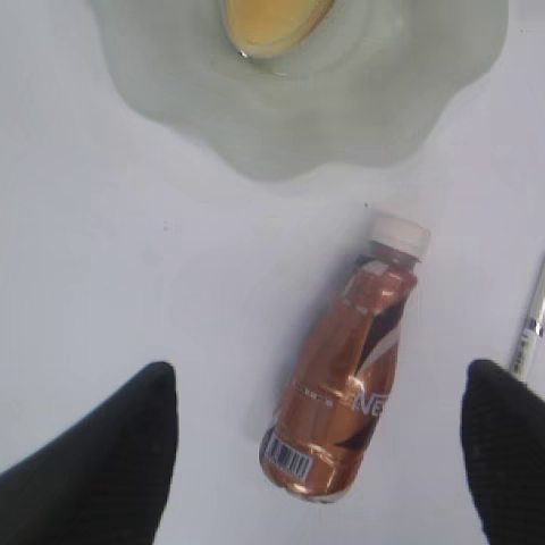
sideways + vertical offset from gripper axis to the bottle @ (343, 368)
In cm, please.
right: 1.5 centimetres / down: 9.2 centimetres
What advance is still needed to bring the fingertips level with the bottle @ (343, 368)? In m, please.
0.157 metres
